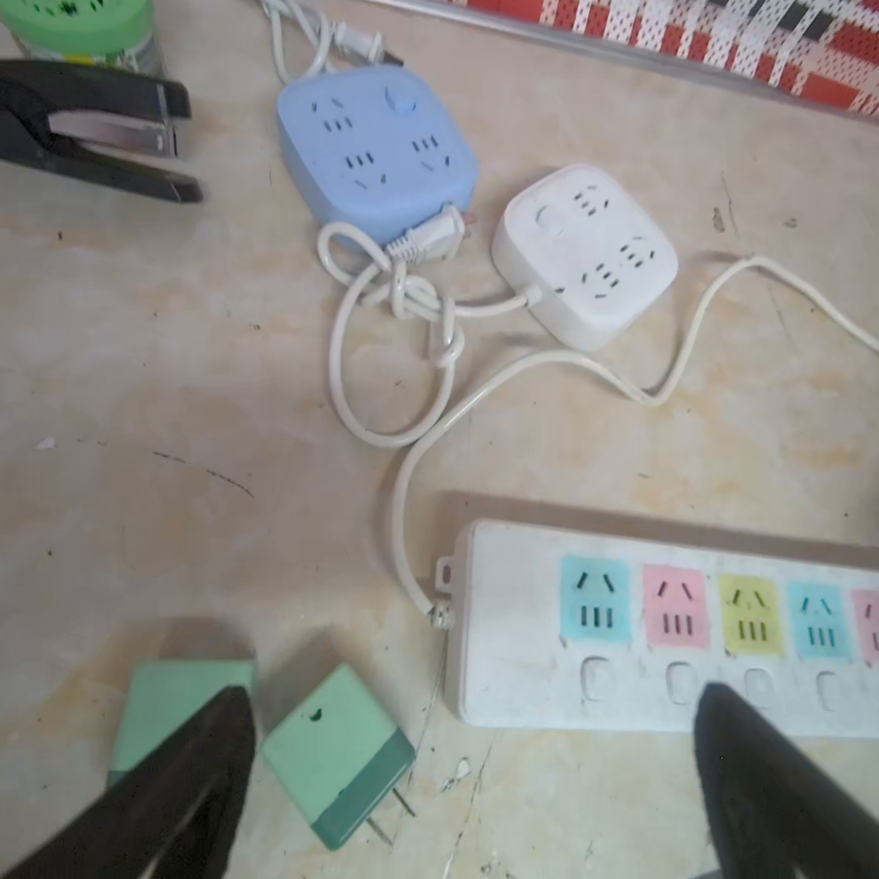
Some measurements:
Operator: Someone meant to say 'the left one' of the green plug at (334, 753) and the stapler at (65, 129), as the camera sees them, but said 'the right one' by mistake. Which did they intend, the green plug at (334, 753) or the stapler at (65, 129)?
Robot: The stapler
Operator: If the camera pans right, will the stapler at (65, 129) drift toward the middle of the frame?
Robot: No
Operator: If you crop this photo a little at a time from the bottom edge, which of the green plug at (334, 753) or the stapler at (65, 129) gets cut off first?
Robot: The green plug
